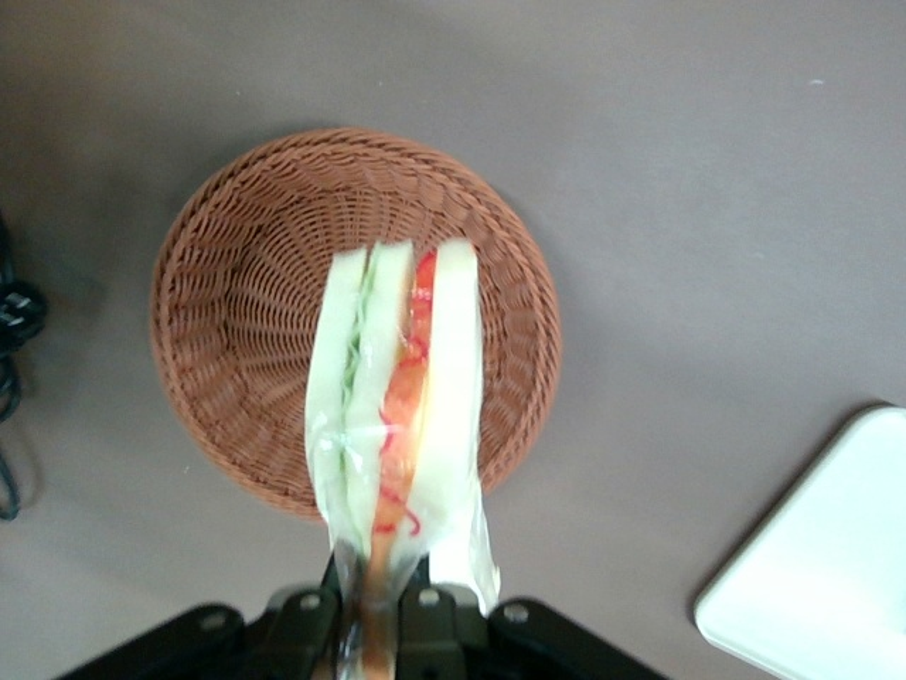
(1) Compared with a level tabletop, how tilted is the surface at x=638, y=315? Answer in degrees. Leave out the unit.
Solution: 0
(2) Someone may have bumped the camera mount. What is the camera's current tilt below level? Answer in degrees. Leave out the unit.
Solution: 73
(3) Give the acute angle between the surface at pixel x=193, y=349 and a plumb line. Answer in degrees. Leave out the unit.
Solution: 31
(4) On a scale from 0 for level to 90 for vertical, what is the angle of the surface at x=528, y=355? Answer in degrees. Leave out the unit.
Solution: 65
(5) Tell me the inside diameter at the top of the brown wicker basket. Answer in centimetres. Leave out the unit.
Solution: 26.5
